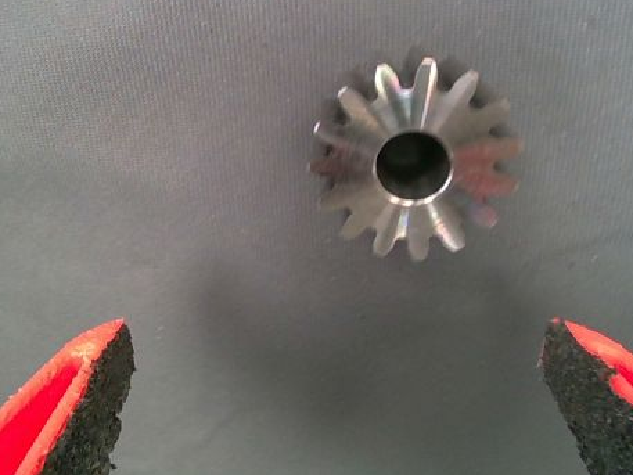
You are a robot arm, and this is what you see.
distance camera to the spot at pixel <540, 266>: 142 millimeters
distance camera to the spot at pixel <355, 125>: 106 millimeters
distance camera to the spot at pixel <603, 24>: 117 millimeters
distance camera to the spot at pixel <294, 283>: 150 millimeters
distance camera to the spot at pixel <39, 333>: 165 millimeters
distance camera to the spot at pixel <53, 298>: 159 millimeters
